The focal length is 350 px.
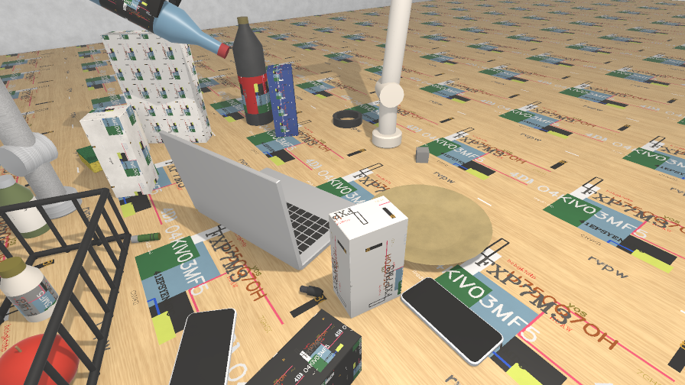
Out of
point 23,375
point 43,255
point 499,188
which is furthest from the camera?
point 499,188

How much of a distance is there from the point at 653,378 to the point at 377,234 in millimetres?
389

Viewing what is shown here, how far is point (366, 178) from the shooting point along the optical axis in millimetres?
849

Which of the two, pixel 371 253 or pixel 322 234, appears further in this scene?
pixel 322 234

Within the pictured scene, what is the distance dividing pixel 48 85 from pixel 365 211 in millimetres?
1801

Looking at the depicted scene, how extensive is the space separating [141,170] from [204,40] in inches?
12.82

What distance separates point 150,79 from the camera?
3.066ft

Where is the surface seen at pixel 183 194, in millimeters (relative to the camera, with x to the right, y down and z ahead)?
(-369, 4, 814)

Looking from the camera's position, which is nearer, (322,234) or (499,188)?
(322,234)

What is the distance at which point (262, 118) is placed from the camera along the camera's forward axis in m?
1.120

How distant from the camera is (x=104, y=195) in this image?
60.7cm

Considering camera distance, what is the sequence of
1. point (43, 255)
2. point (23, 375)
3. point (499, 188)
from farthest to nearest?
point (499, 188) > point (43, 255) > point (23, 375)

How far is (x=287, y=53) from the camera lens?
1943 mm

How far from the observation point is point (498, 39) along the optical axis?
2.095m

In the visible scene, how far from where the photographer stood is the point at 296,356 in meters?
0.397

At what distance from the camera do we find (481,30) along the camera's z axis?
2.345 meters

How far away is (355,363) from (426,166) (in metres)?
0.572

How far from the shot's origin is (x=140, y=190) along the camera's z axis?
2.655 feet

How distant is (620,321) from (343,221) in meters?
0.430

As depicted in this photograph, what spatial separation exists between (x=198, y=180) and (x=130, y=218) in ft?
0.721

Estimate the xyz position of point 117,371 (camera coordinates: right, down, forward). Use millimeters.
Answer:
(-300, 239, 467)

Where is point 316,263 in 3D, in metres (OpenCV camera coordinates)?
(-0.045, 0.126, 0.619)

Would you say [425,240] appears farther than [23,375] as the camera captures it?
Yes
